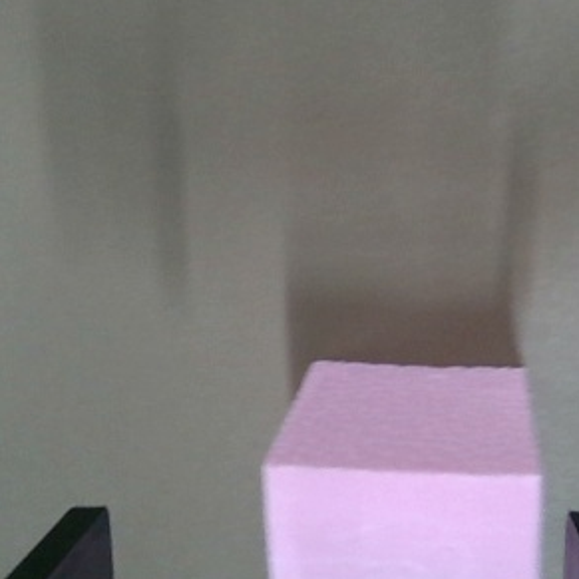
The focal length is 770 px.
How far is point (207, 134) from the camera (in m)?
0.21
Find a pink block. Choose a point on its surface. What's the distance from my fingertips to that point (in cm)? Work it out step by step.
Where the fingertips would meet: pixel (337, 554), depth ≈ 16.4 cm
Pink block: pixel (404, 488), depth ≈ 16.4 cm
Ahead = object depth − fingertip depth = 16.4 − 16.4 = 0.0 cm
Right of the fingertips ≈ 1.4 cm
Down from the fingertips ≈ -1.4 cm
Total distance = √(ahead² + right² + down²) = √(0.0² + 1.4² + (-1.4)²) = 2.0 cm
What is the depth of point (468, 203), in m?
0.21
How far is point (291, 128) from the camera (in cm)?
20.9
